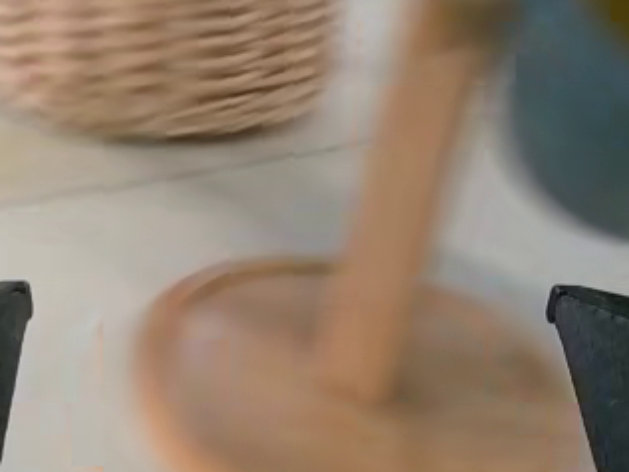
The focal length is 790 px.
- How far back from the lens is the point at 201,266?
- About 29.7 centimeters
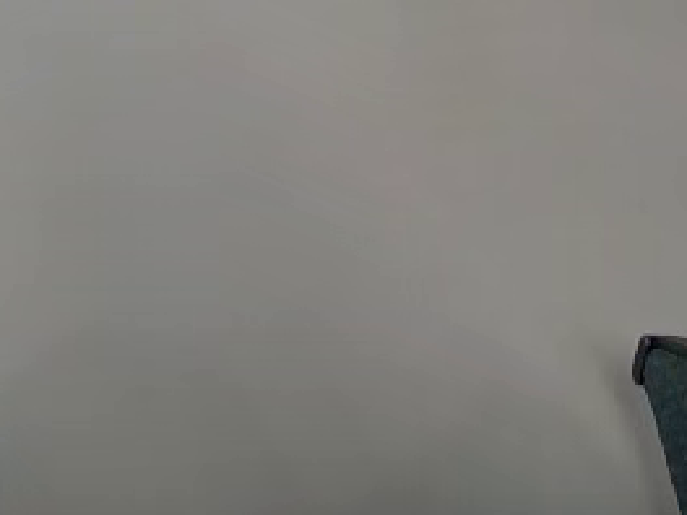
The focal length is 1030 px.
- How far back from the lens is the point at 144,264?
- About 12.4 centimeters
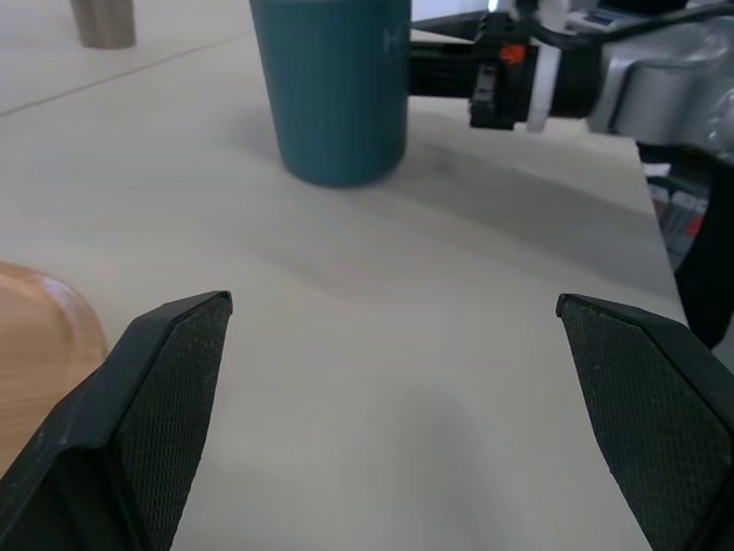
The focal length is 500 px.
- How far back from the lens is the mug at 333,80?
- About 23.9 centimeters
